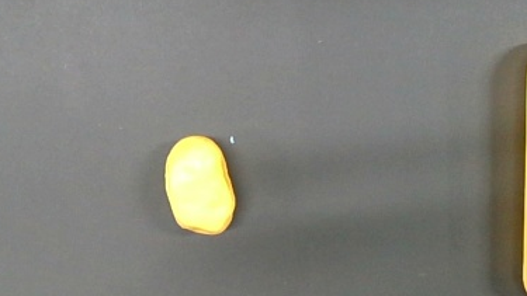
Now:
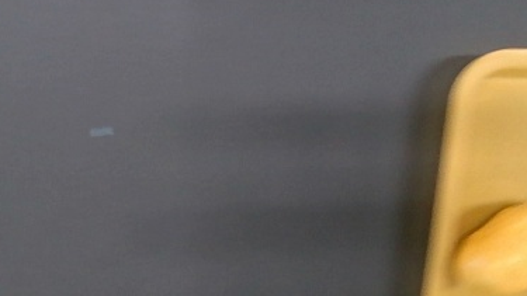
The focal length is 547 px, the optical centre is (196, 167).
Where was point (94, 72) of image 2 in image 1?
[224, 90]
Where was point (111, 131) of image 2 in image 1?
[240, 138]
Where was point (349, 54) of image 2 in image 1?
[433, 52]
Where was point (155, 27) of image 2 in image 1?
[272, 48]
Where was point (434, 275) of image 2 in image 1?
out of view
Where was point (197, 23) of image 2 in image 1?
[306, 41]
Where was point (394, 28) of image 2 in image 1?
[467, 28]
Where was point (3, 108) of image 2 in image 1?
[149, 128]
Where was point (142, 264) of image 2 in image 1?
[272, 251]
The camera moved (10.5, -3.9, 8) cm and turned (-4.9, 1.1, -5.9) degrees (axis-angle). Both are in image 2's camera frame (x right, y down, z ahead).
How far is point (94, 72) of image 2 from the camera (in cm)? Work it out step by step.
In image 1: (224, 90)
Lens distortion: small
With the camera's turn undone = (224, 90) rotated by (4.9, -1.1, 5.9) degrees = (224, 45)
Disparity in x = 224 - 94 = 130 px
Pixels from centre = 224 - 196 = 28 px
Depth = (focal length * move right - pixels from centre * move ahead) / disparity = (547 * 10.5 - 28 * 8) / 130 = (5743.5 - 224) / 130 = 5519.5 / 130 = 42.5 cm
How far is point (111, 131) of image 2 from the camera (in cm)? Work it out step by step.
In image 1: (240, 138)
Lens distortion: small
With the camera's turn undone = (240, 138) rotated by (4.9, -1.1, 5.9) degrees = (235, 95)
Disparity in x = 235 - 111 = 124 px
Pixels from centre = 235 - 196 = 39 px
Depth = (focal length * move right - pixels from centre * move ahead) / disparity = (547 * 10.5 - 39 * 8) / 124 = (5743.5 - 312) / 124 = 5431.5 / 124 = 43.8 cm
